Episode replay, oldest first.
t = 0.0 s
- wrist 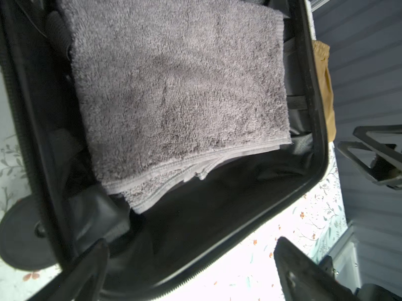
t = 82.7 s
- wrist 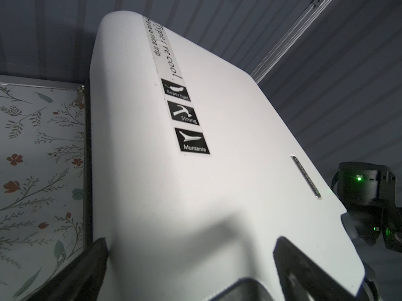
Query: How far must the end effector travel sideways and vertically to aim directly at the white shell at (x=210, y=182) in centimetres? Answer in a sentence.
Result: Adjust 1 cm to the right and 2 cm up.
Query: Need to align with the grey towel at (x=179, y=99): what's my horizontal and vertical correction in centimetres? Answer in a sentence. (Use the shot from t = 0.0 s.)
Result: You'd go 1 cm to the left and 5 cm up.
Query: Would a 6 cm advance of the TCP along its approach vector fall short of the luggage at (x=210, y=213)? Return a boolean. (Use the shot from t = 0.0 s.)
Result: true
